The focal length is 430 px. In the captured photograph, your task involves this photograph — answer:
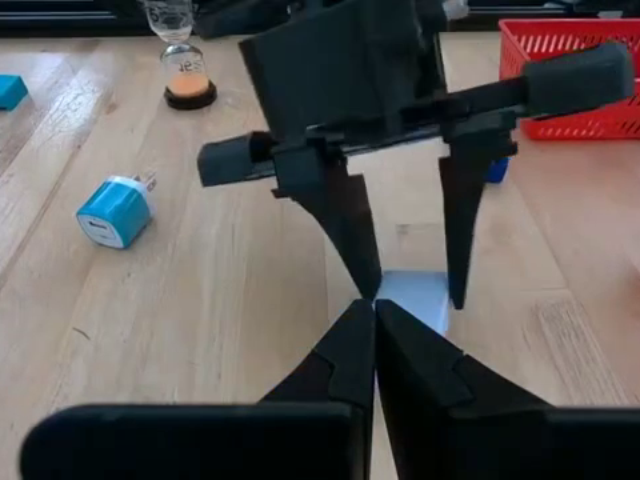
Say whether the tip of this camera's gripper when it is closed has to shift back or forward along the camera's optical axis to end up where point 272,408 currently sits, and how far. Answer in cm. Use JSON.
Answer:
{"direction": "back", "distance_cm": 7.3}

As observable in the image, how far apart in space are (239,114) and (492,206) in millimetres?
223

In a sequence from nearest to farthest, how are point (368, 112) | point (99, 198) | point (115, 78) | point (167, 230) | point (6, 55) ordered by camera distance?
point (368, 112) < point (99, 198) < point (167, 230) < point (115, 78) < point (6, 55)

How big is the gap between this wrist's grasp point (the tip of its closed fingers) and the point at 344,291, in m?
0.139

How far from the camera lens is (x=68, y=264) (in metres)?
0.263

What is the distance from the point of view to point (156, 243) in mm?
274

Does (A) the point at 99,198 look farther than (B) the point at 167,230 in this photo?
No

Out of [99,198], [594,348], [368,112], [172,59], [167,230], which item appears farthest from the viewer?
[172,59]

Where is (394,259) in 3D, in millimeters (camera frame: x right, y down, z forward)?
(45, 12, 263)

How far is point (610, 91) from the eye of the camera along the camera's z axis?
5.90 inches

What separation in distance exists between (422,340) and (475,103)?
0.130 meters

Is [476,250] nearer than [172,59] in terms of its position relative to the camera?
Yes

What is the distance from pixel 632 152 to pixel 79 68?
0.511m

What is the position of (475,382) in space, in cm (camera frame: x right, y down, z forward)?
(2.3, 2.1, 6.3)

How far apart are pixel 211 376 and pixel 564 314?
7.55 inches

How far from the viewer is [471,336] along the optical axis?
22.6 cm

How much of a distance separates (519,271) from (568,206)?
0.078m

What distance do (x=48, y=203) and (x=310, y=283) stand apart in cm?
19.4

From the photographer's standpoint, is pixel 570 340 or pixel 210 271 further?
pixel 210 271

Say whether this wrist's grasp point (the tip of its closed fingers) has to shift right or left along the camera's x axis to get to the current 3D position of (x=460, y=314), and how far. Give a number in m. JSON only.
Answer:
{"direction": "right", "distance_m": 0.064}

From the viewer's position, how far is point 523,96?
166mm

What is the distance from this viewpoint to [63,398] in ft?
0.679

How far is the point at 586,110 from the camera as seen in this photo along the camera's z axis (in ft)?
0.513

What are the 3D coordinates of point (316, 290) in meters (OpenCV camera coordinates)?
(-0.002, 0.029, 0.248)

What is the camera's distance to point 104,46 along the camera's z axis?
0.473 metres

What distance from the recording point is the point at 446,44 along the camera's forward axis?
0.468 meters

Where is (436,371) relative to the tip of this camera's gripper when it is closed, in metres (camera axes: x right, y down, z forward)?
(0.005, 0.002, -0.042)
